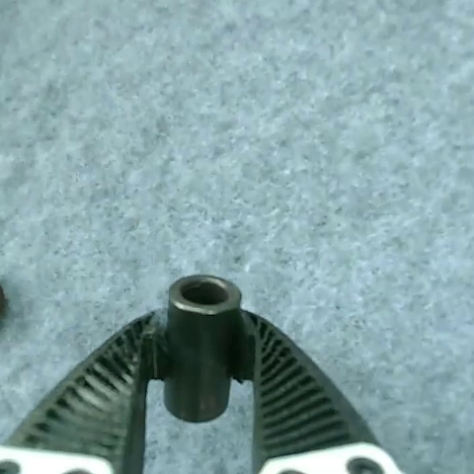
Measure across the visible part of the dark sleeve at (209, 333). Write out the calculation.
Physical span ≈ 3.9 cm
Opposite edges: (201, 421), (215, 276)
Span in pixels = sqrt((215 - 201)^2 + (421 - 276)^2) = 146 px
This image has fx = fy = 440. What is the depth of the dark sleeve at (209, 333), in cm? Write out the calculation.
Distance from the camera = focal length * physical span / span in pixels = 440 * 3.9 / 146 = 11.8 cm
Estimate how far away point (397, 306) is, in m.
0.133
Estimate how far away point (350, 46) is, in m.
0.152
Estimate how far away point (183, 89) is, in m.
0.164
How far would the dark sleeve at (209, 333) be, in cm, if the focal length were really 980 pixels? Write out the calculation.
Distance from the camera = focal length * physical span / span in pixels = 980 * 3.9 / 146 = 26.2 cm
